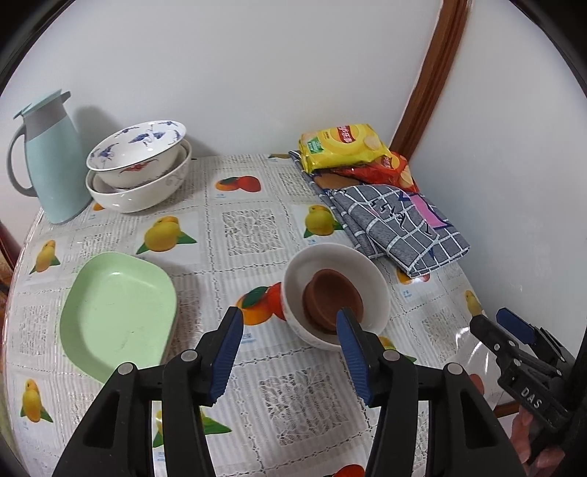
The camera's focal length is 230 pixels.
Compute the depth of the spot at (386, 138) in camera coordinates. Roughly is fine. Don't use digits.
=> Fifty-seven centimetres
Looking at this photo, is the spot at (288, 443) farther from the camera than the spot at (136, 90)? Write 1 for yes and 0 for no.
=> 0
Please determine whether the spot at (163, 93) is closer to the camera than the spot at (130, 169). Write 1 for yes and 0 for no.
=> 0
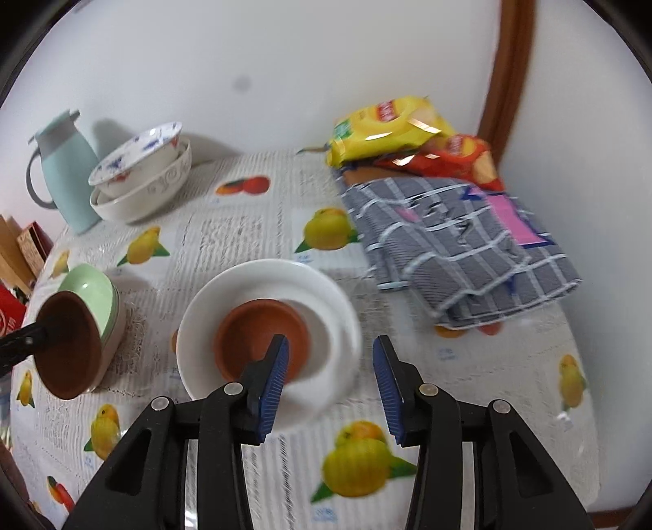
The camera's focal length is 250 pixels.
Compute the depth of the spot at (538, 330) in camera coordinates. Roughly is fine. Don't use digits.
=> Twenty centimetres
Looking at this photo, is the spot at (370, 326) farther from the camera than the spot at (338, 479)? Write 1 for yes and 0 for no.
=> 1
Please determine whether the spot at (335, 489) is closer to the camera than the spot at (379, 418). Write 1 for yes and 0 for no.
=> 1
